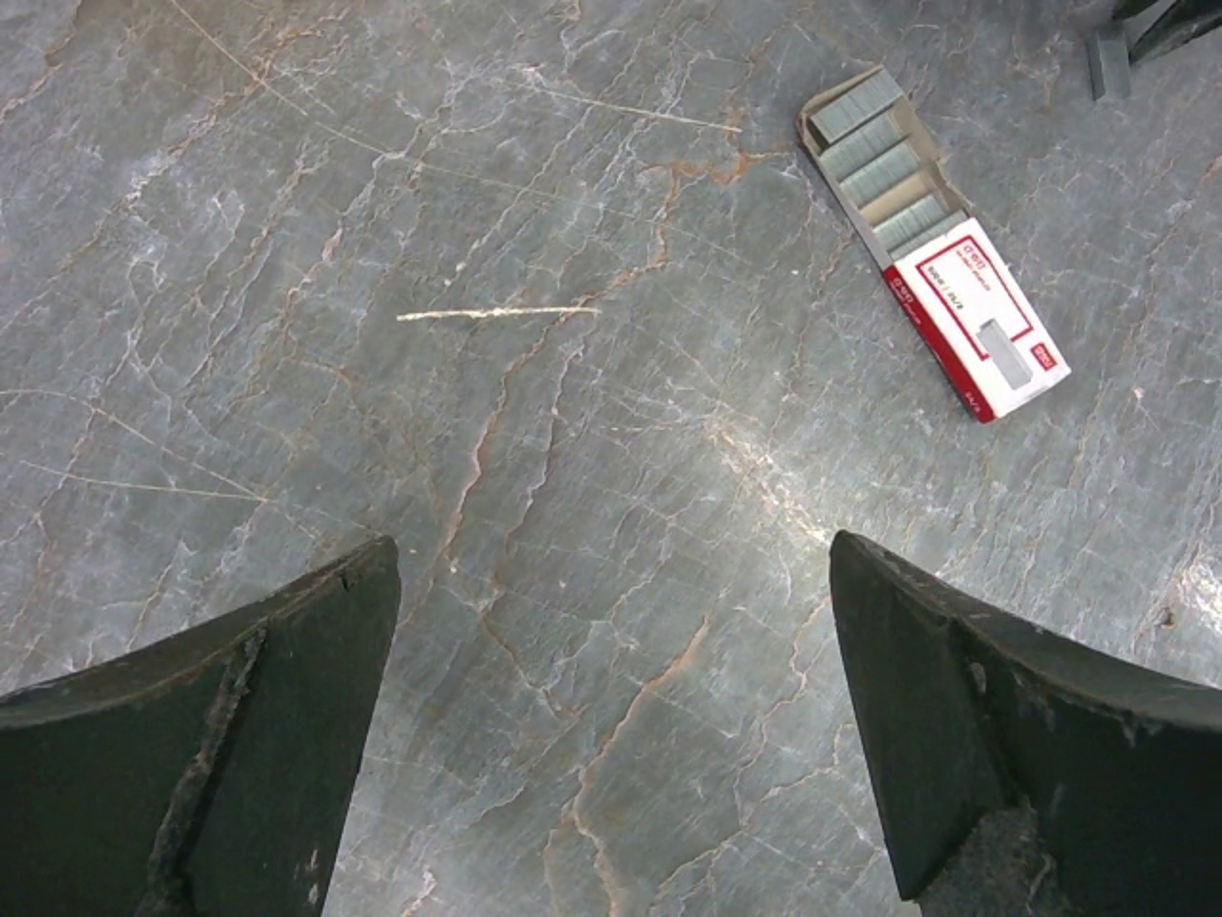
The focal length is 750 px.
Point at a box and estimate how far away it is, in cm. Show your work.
Position in the image: (867, 142)
Endpoints: (836, 88), (1024, 403)
Size in pixels = sqrt((1024 - 836)**2 + (403 - 88)**2) = 367 px
True size ~ 13.6 cm
Distance from the camera = focal length * true size / size in pixels = 750 * 13.6 / 367 = 27.8 cm
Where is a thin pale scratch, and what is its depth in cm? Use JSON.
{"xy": [545, 310], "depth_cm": 26.5}
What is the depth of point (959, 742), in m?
0.093
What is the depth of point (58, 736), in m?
0.060
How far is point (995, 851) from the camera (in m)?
0.084
